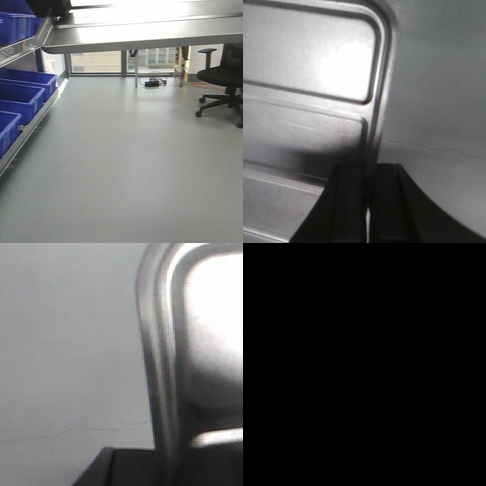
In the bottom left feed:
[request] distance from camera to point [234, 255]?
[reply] 0.111 metres
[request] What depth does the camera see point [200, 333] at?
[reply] 0.114 metres
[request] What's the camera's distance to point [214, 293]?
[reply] 0.113 metres
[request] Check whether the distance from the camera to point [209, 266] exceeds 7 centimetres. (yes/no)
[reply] Yes
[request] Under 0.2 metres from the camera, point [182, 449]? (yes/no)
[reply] Yes
